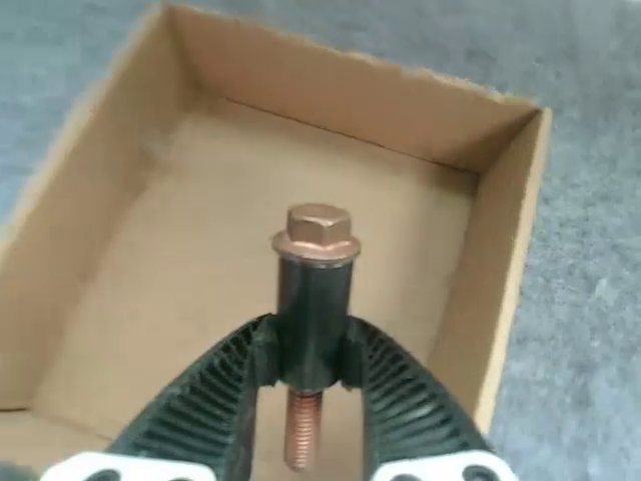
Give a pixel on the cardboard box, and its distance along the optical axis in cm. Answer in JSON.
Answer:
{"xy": [121, 291], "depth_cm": 18.3}

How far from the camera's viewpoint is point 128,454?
0.076m

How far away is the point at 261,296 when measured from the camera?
0.600 feet

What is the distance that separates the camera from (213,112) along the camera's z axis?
212mm

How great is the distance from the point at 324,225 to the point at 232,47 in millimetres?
116

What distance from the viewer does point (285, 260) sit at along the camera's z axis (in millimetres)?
103

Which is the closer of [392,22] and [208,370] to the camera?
[208,370]

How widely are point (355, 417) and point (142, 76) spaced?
0.493 ft

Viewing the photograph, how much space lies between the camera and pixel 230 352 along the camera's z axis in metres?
0.106

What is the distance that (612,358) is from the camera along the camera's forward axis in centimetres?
17.8

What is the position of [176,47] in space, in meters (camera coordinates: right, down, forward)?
(-0.063, -0.079, 0.185)

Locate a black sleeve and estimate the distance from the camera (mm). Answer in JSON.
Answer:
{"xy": [313, 302], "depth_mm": 104}

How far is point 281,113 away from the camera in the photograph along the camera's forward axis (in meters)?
0.209

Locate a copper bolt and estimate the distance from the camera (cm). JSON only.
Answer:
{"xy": [315, 231], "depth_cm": 9.9}

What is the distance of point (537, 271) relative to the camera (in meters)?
0.189

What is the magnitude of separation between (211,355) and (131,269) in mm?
101

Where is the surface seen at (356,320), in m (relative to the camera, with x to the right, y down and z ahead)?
(0.006, 0.021, 0.121)

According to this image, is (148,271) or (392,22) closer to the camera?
(148,271)

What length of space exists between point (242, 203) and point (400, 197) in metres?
0.069

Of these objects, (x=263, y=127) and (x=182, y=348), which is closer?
(x=182, y=348)
